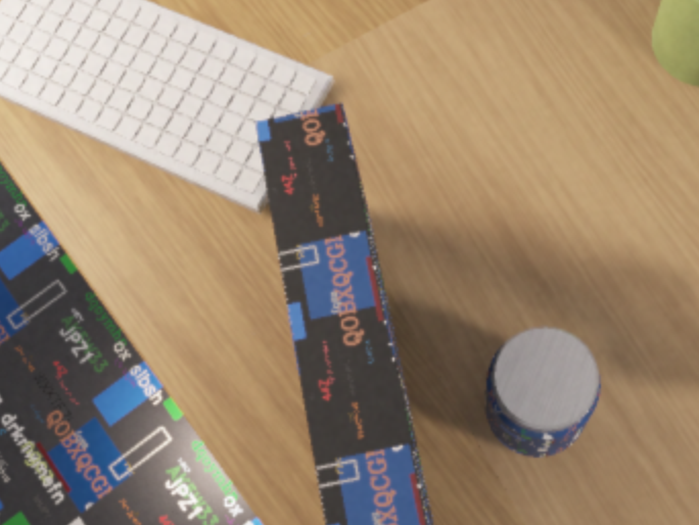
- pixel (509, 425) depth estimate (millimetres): 696
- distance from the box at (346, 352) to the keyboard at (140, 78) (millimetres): 379
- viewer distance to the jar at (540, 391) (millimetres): 682
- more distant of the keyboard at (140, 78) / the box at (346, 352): keyboard
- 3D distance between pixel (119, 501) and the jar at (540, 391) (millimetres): 1156
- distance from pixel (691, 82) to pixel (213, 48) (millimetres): 391
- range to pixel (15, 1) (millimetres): 930
